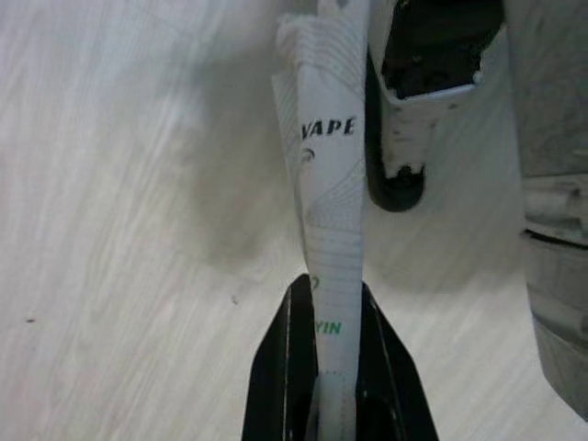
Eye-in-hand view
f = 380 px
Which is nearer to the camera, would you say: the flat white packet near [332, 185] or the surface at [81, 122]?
Closer: the flat white packet near [332, 185]

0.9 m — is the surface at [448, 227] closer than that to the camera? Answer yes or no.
Yes

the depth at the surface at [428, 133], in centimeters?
Roughly 32 cm.

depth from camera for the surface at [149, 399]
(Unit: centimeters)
Around 48 cm.

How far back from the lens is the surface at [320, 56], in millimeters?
Looks like 67 mm.

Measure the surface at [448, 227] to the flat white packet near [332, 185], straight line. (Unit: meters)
approx 0.40 m

